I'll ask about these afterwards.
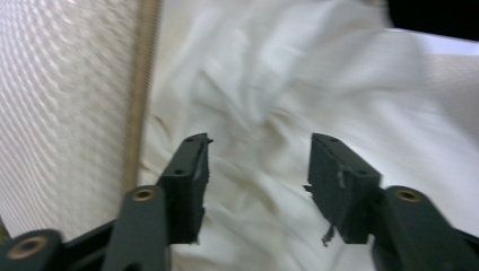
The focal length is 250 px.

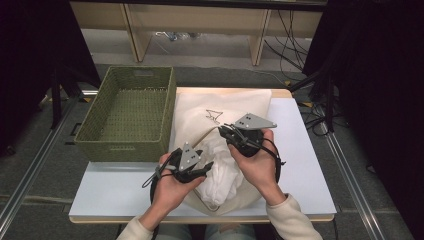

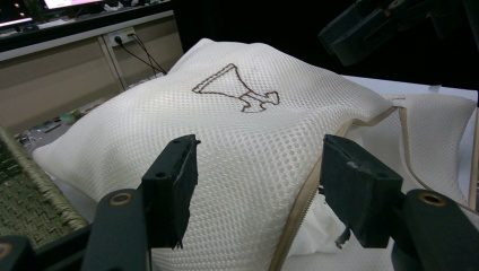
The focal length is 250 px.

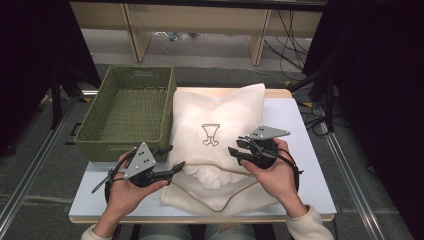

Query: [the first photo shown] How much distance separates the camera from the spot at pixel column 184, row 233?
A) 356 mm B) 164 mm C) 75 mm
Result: C)
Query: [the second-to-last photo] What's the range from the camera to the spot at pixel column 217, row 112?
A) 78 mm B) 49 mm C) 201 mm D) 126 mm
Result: C)
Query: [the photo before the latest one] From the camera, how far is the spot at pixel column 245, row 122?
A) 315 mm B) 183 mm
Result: B)
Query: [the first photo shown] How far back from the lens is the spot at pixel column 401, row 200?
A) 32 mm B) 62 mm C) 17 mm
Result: B)
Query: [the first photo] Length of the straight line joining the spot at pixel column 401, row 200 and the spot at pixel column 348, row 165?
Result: 17 mm
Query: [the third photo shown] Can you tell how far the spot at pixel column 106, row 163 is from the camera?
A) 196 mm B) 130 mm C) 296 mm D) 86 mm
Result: A)
